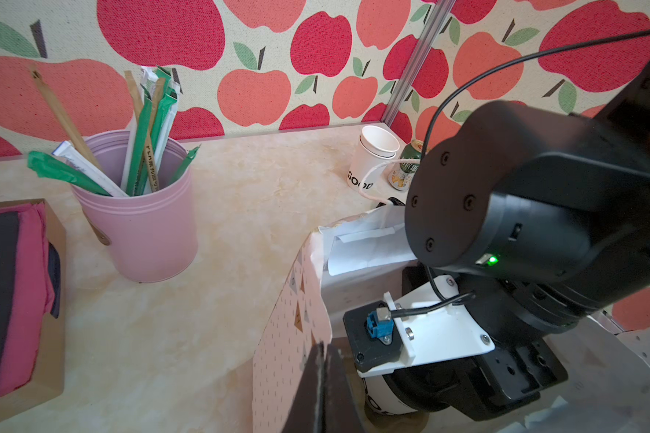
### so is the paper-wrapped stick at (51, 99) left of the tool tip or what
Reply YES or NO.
YES

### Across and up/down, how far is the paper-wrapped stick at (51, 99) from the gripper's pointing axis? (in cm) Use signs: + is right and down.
(-24.1, -7.5)

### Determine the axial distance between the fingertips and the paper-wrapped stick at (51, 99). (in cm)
18.3

